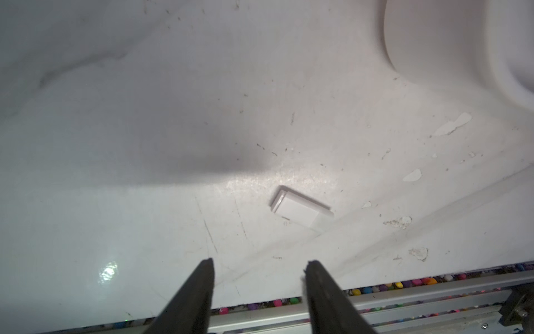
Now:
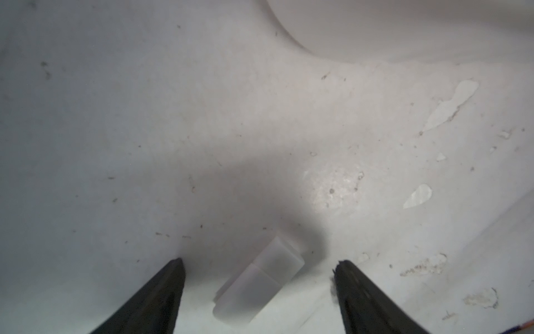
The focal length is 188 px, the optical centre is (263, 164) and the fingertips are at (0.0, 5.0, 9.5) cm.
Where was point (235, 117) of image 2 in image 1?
[336, 84]
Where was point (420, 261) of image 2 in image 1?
[397, 218]
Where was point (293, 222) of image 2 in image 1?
[339, 166]
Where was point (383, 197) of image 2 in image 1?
[394, 169]
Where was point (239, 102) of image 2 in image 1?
[342, 75]
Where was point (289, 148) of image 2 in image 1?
[357, 117]
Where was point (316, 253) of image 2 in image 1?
[344, 192]
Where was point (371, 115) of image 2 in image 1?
[409, 114]
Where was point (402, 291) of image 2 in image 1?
[379, 233]
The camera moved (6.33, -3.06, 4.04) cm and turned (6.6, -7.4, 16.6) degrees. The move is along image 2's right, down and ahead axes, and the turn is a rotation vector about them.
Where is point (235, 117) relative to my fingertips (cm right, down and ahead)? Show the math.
Same point in image 1: (336, 84)
Lens distortion: small
With the camera's turn undone = (336, 84) rotated by (-6.6, 7.4, -16.6) degrees = (337, 84)
Parallax in x = 337 - 235 = 102 px
Pixels from centre = 337 - 263 = 74 px
Depth = (focal length × move right - pixels from centre × move ahead) / parallax = (188 × 6.33 - 74 × 4.04) / 102 = (1190.04 - 298.96) / 102 = 891.08 / 102 = 8.7 cm
Right of the camera = (x - centre x) × depth / focal length = (235 - 263) × 8.7 / 188 = -1.3 cm
Down from the camera = (y - centre y) × depth / focal length = (117 - 164) × 8.7 / 188 = -2.2 cm
Offset = (right, down, depth) - fingertips = (-1.3, -2.2, 8.7) - (0.0, 5.0, 9.5) = (-1.3, -7.2, -0.8) cm
Is that point where the fingertips would close? no
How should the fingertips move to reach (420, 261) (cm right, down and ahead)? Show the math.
Same point in image 1: (397, 218)
Lens distortion: small
With the camera's turn undone = (397, 218) rotated by (-6.6, 7.4, -16.6) degrees = (458, 199)
Parallax in y = 199 - 261 = -62 px
Pixels from centre = 199 - 164 = 35 px
Depth = (focal length × move down - pixels from centre × move ahead) / parallax = (188 × (-3.06) - 35 × 4.04) / (-62) = (-575.28 - 141.4) / (-62) = -716.68 / (-62) = 11.6 cm
Right of the camera ≈ 9.7 cm
Down from the camera ≈ 5.6 cm
Offset = (right, down, depth) - fingertips = (9.7, 5.6, 11.6) - (0.0, 5.0, 9.5) = (9.7, 0.6, 2.1) cm
Is that point where the fingertips would close? no
